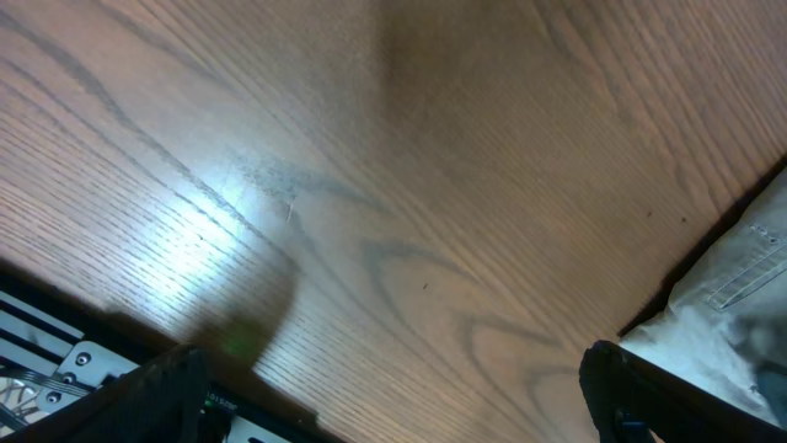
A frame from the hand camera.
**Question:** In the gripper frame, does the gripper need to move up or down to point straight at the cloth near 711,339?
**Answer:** down

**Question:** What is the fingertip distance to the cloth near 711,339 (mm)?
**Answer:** around 421 millimetres

